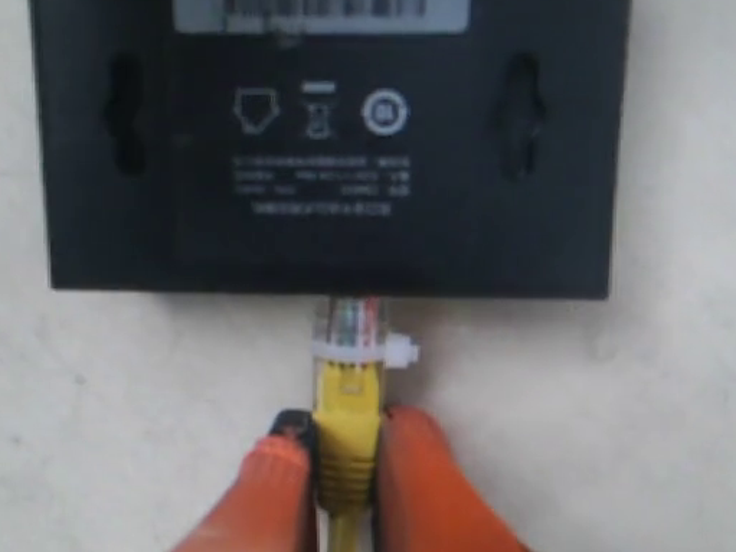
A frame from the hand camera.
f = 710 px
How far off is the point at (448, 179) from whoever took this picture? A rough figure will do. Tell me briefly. I'd say 4 in.
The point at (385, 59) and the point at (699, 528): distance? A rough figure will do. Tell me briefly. Looks like 4 in.
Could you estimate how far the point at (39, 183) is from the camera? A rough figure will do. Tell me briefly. Around 5 in.
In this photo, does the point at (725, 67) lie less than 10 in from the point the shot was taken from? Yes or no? yes
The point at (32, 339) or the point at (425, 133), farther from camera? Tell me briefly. The point at (32, 339) is further away.
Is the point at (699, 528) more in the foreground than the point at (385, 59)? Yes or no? no
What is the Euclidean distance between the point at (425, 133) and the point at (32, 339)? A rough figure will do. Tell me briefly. They're about 3 in apart.
